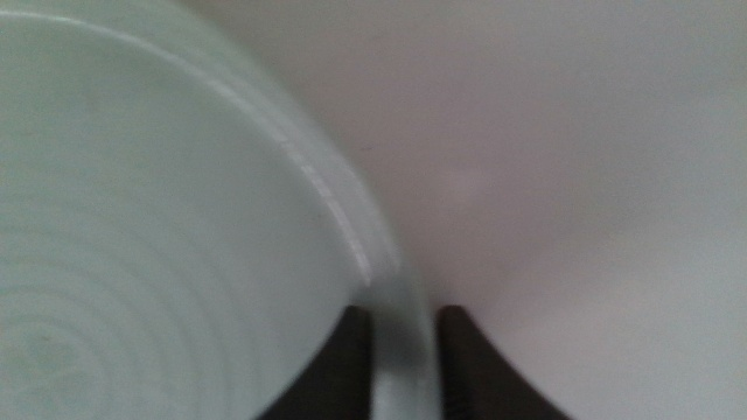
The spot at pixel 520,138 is 0.0in above the work surface.
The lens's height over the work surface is 4.5in.
